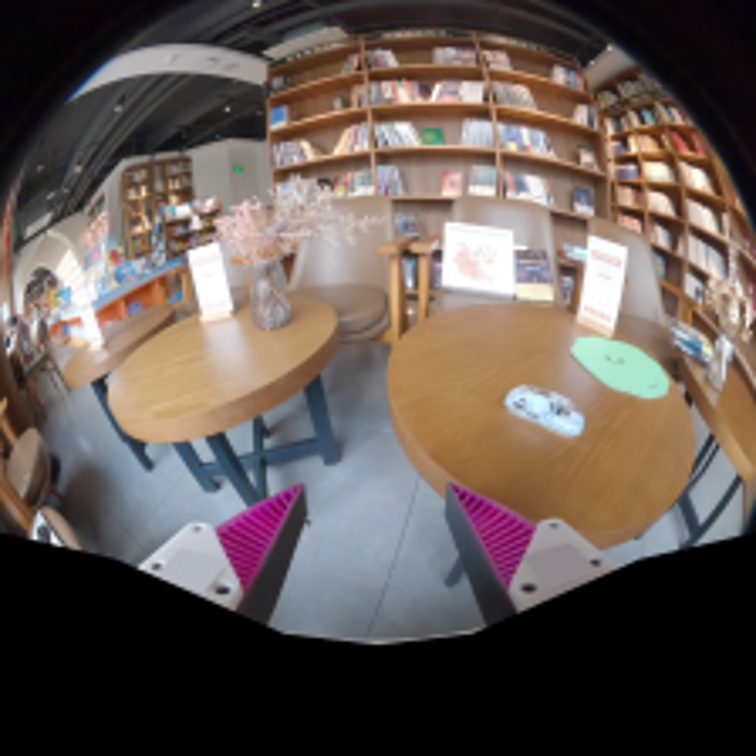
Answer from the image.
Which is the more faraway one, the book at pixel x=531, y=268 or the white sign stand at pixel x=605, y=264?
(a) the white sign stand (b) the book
b
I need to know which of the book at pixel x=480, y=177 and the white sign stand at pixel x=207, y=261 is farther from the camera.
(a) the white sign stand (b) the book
b
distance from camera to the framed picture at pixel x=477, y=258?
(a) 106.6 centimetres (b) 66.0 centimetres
a
